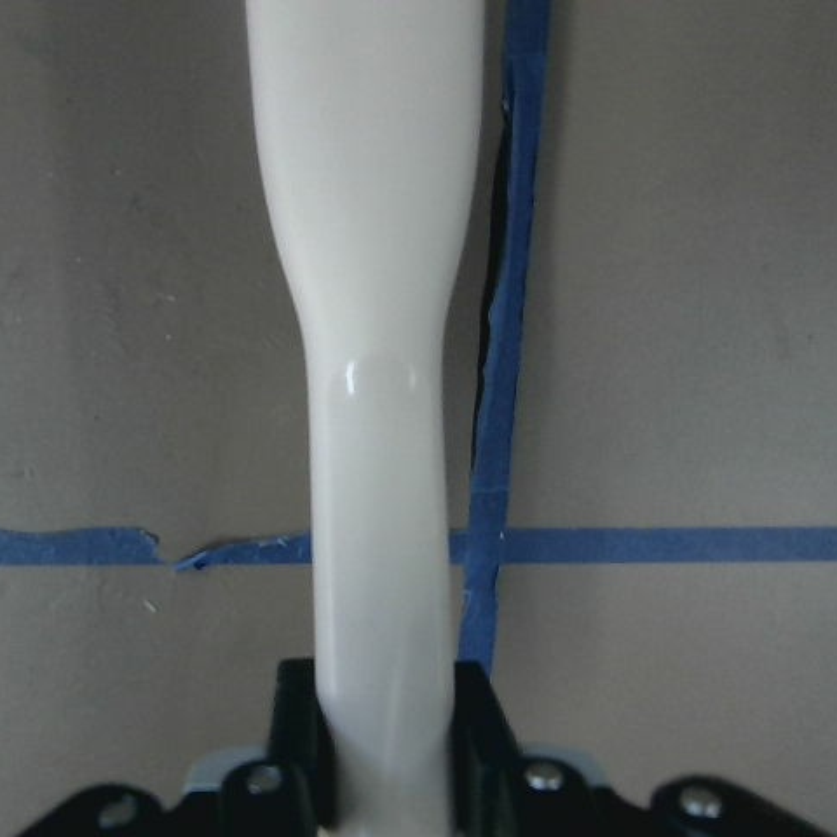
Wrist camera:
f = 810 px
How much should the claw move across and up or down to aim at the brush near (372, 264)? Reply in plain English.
The gripper is lined up with the brush near (372, 264) once it moves 0.3 centimeters to the left and 8.7 centimeters up.

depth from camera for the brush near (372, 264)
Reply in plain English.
Seen from the camera, the brush near (372, 264) lies at a depth of 14.0 centimeters.

